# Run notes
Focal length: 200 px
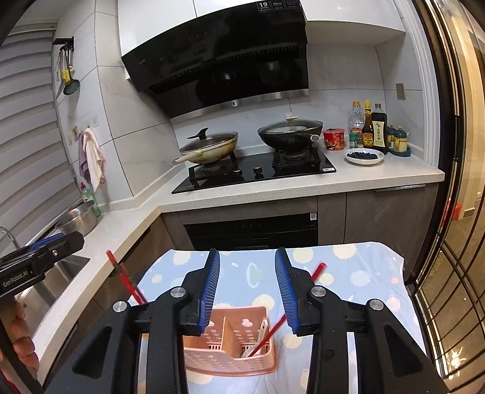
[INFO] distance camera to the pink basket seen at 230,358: 19 centimetres
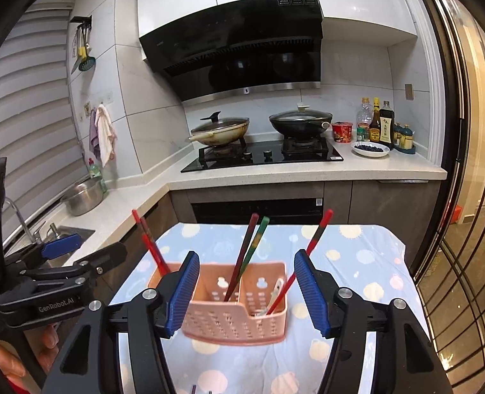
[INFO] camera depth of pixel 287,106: 112 centimetres
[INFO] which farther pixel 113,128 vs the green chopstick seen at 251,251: pixel 113,128
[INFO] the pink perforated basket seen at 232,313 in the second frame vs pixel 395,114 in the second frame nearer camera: the pink perforated basket seen at 232,313 in the second frame
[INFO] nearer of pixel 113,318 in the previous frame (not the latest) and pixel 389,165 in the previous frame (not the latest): pixel 113,318 in the previous frame (not the latest)
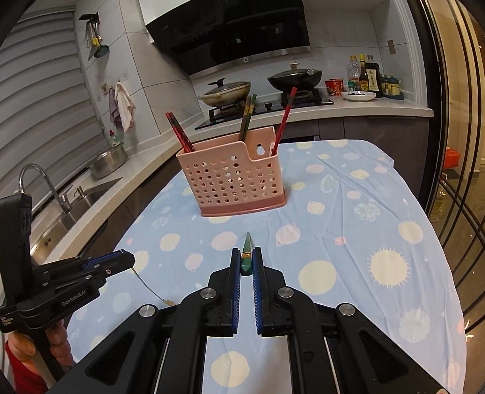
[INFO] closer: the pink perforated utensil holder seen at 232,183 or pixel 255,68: the pink perforated utensil holder seen at 232,183
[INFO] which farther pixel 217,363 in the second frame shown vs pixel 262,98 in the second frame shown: pixel 262,98 in the second frame shown
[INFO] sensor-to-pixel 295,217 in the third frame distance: 34 centimetres
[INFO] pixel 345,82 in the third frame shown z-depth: 107 centimetres
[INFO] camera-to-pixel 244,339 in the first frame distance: 26 centimetres
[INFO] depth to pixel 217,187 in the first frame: 85 centimetres
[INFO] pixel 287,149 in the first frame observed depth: 90 centimetres
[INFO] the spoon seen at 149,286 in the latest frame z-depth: 29 centimetres
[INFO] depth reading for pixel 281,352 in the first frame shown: 26 centimetres
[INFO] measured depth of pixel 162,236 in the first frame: 85 centimetres
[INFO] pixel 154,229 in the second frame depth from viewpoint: 76 centimetres
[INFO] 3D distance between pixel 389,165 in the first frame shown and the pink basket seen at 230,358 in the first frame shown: 90 centimetres
